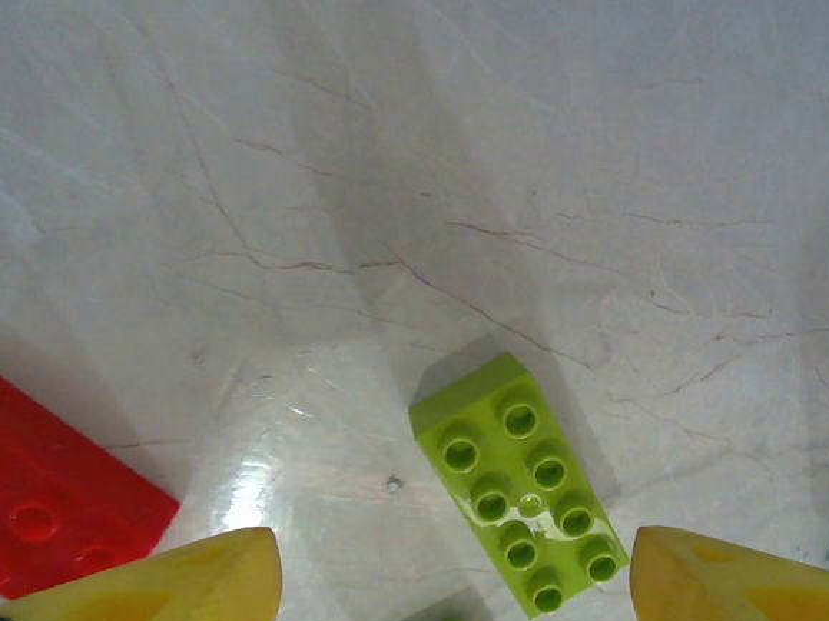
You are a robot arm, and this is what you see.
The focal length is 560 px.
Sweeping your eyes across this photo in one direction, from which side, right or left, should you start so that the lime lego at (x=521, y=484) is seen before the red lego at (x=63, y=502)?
right
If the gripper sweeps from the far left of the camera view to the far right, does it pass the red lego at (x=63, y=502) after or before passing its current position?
before
